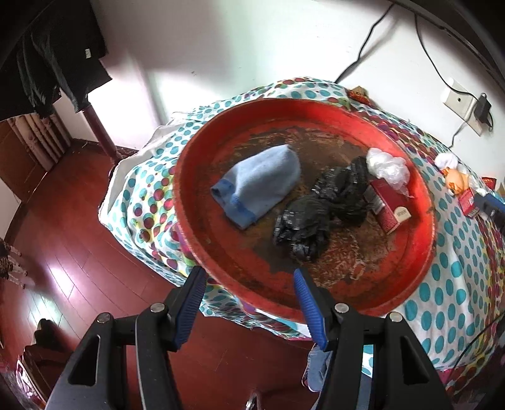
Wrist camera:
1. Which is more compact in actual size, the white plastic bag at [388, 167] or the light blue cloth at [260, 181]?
the white plastic bag
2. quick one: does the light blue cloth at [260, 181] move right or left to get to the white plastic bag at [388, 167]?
right
